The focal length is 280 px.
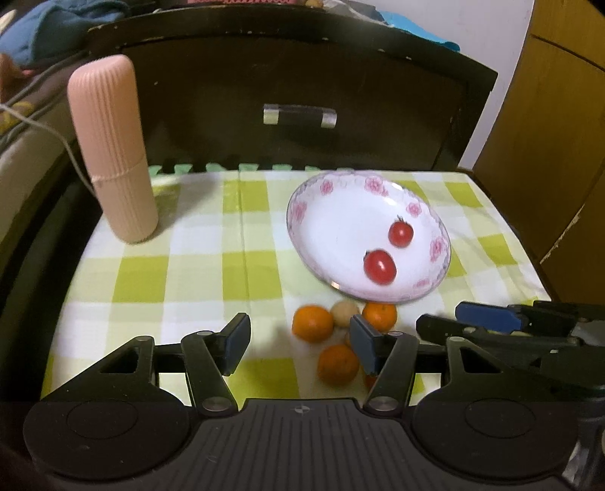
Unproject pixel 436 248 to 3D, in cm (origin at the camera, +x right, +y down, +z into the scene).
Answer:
(14.7, -0.7, 28.2)

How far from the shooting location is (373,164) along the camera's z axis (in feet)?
1.264

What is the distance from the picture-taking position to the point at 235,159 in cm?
35.5

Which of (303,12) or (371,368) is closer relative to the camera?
(371,368)

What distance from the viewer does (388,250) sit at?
0.296 meters

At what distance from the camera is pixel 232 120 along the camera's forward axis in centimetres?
31.2

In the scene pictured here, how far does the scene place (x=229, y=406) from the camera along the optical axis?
61 mm

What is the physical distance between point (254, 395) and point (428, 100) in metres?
0.390

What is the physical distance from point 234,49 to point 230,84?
1.76 inches

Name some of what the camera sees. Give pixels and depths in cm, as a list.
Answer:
- orange (338, 364): 19.7 cm
- metal handle (298, 115): 30.2 cm
- pink ribbed cylinder (113, 150): 17.4 cm

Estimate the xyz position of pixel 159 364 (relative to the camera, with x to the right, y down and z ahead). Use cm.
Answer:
(-5.1, 3.9, 8.7)

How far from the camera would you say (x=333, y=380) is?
19.7 cm

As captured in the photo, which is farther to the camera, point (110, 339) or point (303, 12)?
point (303, 12)

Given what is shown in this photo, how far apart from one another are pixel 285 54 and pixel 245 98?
0.235 ft

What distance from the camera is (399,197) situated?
0.328 meters

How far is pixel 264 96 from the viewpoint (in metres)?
0.294

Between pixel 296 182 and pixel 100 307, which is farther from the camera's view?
pixel 296 182

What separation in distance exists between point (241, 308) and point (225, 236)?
85mm
